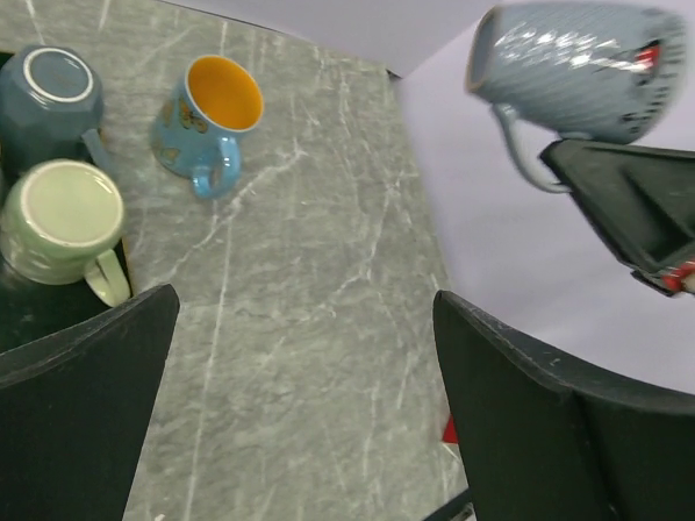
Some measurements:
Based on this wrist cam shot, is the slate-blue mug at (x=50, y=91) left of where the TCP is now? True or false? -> True.
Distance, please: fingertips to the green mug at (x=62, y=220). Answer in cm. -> 27.3 cm.
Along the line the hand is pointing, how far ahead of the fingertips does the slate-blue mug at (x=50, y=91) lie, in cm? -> 22.3 cm.
